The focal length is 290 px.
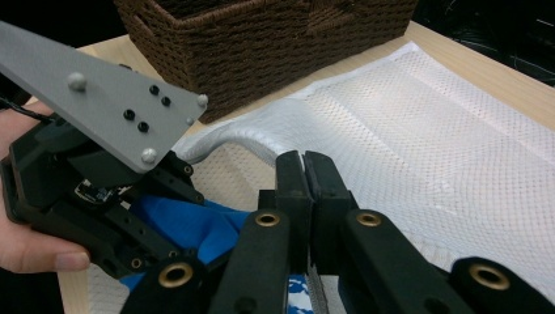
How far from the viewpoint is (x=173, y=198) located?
19.3 cm

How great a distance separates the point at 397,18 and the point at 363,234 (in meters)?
0.455

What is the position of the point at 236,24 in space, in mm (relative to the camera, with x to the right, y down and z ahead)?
(-40, -128, 275)

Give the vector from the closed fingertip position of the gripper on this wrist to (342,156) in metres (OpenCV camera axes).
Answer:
(0.060, -0.007, 0.188)

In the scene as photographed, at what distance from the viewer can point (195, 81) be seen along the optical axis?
0.289 m

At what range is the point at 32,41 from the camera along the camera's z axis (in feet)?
0.295

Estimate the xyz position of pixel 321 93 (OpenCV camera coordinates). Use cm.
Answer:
(5.6, -8.0, 36.3)

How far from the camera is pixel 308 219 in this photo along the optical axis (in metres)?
0.079

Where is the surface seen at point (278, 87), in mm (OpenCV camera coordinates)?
(1, -90, 369)

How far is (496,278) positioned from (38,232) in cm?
17.7

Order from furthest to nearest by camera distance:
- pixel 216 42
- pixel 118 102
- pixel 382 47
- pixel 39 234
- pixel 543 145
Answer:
pixel 382 47 > pixel 543 145 > pixel 216 42 > pixel 39 234 > pixel 118 102

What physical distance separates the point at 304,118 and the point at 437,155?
5.88 inches

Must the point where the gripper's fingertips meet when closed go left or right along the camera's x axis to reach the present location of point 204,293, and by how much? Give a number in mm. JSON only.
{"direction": "left", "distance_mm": 24}

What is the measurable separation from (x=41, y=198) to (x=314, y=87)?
30.9cm

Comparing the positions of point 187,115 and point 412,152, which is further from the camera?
point 412,152

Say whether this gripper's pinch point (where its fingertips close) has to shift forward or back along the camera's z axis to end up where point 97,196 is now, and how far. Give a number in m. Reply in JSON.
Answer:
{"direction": "forward", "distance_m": 0.029}

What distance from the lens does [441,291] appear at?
49mm

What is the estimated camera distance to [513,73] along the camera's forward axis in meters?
0.401

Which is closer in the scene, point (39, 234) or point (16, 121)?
point (39, 234)

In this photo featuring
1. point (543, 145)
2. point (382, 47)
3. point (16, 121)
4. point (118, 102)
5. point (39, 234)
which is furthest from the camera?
point (382, 47)

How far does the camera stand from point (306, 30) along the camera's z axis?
0.335 metres

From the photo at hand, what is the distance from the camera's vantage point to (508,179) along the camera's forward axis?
0.932 feet

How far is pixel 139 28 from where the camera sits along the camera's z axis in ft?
1.199

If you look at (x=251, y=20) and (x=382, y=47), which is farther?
(x=382, y=47)

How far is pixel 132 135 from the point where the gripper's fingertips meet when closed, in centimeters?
6.8

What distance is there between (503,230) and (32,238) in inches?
13.24

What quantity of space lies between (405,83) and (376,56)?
6.9cm
